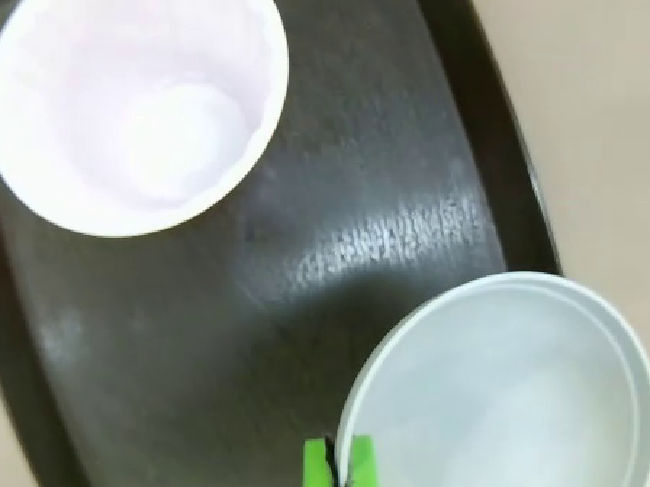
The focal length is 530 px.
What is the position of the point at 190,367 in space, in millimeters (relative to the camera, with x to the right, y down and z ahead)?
(-65, 60, 245)

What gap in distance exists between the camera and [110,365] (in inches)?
9.47

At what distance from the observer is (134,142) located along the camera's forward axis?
0.23 meters

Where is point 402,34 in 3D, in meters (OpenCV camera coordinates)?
(0.040, -0.107, 0.253)

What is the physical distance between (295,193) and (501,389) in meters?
0.13

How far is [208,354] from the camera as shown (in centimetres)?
24.5

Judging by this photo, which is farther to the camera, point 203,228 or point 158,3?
point 203,228

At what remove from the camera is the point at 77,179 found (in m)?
0.17

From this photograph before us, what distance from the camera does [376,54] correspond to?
25.2 centimetres

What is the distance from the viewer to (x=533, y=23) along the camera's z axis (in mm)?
264

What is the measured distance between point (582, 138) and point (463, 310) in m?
0.17

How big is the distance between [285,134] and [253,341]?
0.329 feet

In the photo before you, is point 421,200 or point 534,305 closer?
point 534,305

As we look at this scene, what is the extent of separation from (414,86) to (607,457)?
19.0 cm

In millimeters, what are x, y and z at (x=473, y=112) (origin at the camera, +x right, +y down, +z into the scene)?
(76, -67, 256)

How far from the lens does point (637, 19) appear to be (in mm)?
273

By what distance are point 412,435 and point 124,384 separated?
0.15 metres

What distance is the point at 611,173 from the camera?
270 millimetres

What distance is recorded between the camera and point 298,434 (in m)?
0.25

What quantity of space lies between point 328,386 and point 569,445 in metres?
0.12

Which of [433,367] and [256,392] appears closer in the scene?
[433,367]
